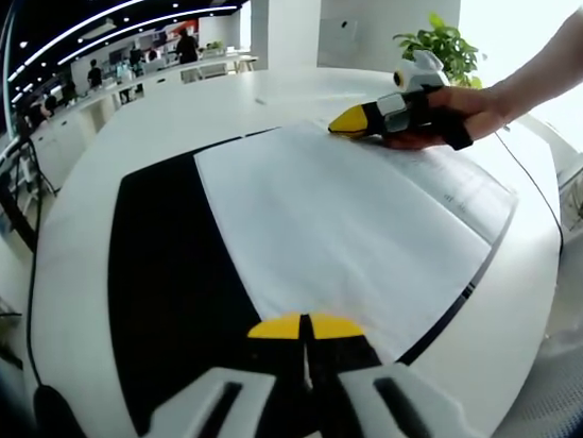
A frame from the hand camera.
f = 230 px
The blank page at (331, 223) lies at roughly 174 millimetres from the camera.
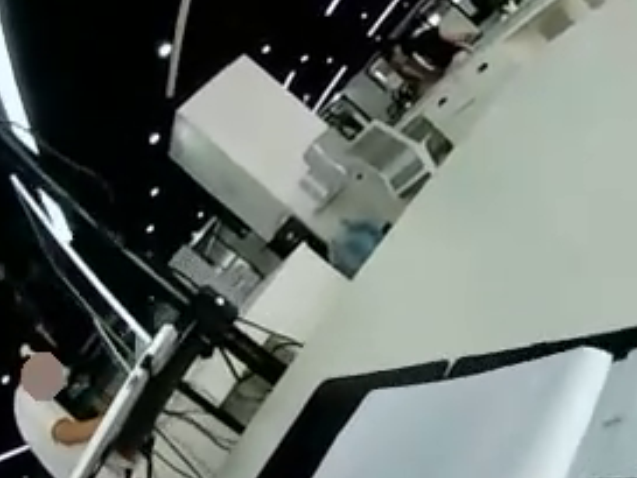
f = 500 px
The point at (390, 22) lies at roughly 5145 millimetres from the camera.
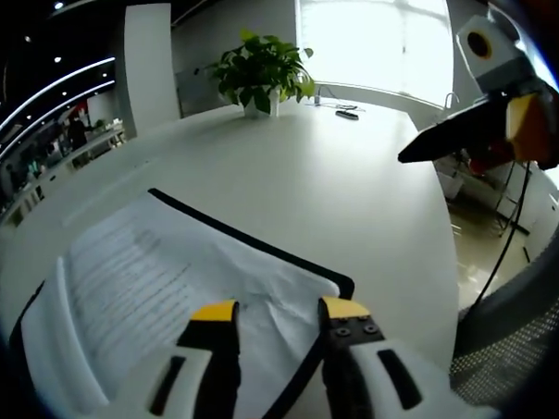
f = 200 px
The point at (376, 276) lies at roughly 139 millimetres from the camera.
